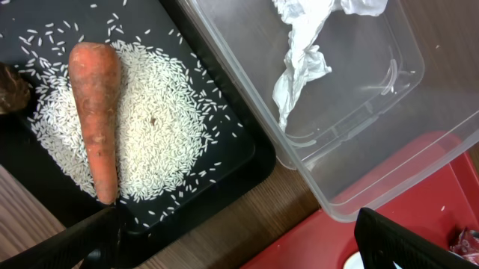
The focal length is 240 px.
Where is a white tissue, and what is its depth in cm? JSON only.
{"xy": [304, 13], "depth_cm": 20.4}
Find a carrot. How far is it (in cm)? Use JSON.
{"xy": [93, 62], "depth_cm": 18.4}
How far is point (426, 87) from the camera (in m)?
0.28
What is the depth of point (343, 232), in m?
0.29
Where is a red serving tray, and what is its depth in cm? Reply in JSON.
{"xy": [316, 246], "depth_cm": 29.4}
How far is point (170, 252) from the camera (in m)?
0.27
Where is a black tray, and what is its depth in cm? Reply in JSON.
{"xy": [25, 160], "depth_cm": 21.5}
